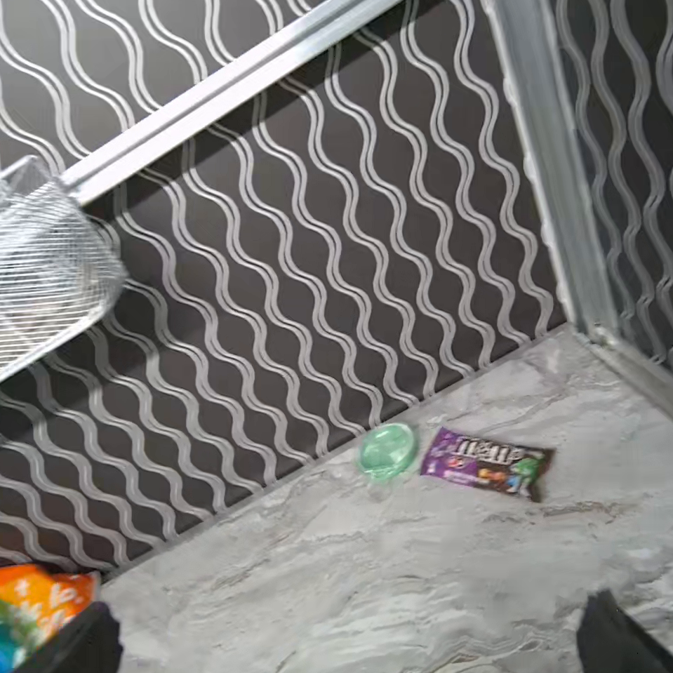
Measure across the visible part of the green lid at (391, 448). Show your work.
Real size: about 7.3 cm
Edge pixels: (358, 465), (415, 437)
Apparent size = sqrt((415 - 358)^2 + (465 - 437)^2) = 64 px
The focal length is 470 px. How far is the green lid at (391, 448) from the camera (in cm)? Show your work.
Distance = focal length * real size / apparent size = 470 * 7.3 / 64 = 53.6 cm
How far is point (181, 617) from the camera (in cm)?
52.6
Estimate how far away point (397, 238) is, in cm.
53.9
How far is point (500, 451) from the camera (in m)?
0.464
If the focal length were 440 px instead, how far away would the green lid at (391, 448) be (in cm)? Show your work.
Distance = focal length * real size / apparent size = 440 * 7.3 / 64 = 50.2 cm
